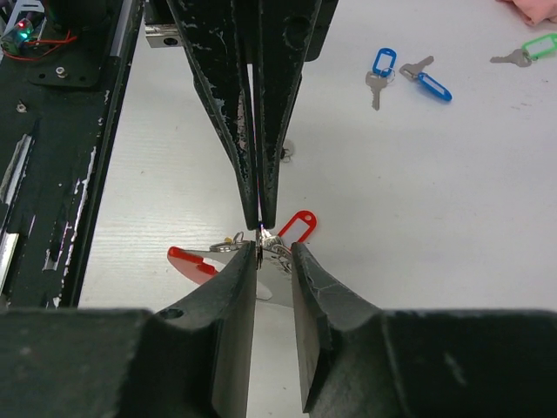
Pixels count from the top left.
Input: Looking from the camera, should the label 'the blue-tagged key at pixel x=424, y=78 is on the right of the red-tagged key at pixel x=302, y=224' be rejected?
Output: no
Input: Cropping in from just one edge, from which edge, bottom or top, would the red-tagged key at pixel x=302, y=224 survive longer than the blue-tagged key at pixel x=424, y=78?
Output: top
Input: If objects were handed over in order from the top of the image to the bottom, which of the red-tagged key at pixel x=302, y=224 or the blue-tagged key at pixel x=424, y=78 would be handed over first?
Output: the blue-tagged key
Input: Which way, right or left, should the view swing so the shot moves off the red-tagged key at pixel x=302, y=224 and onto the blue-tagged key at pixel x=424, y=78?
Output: right
